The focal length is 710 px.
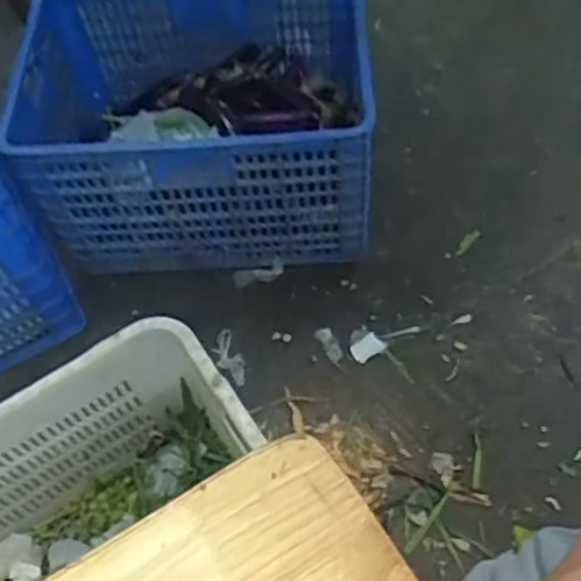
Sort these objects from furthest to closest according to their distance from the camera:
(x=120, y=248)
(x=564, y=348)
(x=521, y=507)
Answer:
(x=120, y=248) > (x=564, y=348) > (x=521, y=507)

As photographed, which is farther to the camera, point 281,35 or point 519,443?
point 281,35

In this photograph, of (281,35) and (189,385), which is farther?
(281,35)

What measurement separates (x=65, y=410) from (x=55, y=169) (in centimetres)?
40.6

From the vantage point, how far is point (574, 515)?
107.7 centimetres

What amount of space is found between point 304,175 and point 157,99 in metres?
0.55

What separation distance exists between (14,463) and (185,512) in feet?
2.44

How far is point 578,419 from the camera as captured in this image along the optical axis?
3.807ft

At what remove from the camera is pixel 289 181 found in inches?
47.07

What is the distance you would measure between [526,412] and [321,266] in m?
0.47

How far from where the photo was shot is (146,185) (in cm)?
120.6

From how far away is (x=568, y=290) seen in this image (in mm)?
1304

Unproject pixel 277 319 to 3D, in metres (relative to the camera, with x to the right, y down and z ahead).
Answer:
(-0.024, 0.055, 1.324)

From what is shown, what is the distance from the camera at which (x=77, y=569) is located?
15.11 inches

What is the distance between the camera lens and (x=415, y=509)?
1.11 metres

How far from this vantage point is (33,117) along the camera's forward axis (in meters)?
1.24

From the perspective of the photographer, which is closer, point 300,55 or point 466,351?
point 466,351

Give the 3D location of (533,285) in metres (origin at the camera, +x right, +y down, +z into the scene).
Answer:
(0.467, -0.009, 1.342)

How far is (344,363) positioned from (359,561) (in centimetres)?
89.6

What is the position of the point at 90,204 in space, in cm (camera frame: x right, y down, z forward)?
(-35.1, -15.1, 124.8)

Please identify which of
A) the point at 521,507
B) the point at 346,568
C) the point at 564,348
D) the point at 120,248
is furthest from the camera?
the point at 120,248

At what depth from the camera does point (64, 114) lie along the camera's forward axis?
4.314 feet

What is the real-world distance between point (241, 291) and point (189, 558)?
988 millimetres
